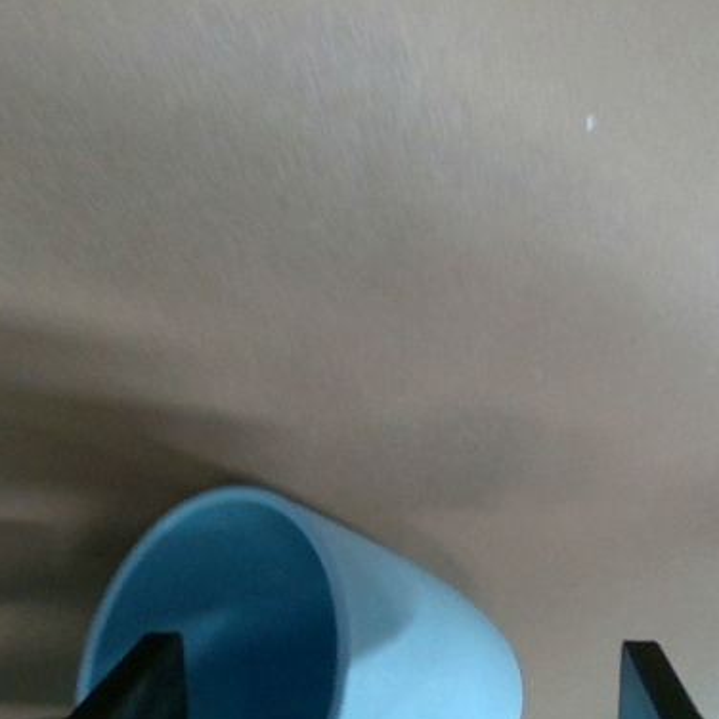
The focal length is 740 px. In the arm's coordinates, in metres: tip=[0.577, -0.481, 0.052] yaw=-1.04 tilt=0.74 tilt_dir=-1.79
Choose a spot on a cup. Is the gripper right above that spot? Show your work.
Cup: at (408, 674)
Spot straight below the gripper: (403, 682)
Error right in the image ≈ 0.002 m
Error up in the image ≈ 0.003 m
Image right, in the arm's axes = (cos(yaw), sin(yaw)) = (cos(-1.04), sin(-1.04)) = (0.506, -0.862)
Image up, in the arm's axes = (-sin(yaw), cos(yaw)) = (0.862, 0.506)
Move = error right · image right + error up · image up = 0.002 · (0.506, -0.862) + 0.003 · (0.862, 0.506) = (0.004, 0.000) m
Target = tip + move = (0.577, -0.481) + (0.004, 0.000) = (0.581, -0.481) m
Distance to move = √(0.004² + 0.000²) = 0.004 m
Lined up (within 0.02 m)? 0.004 < 0.02, so yes
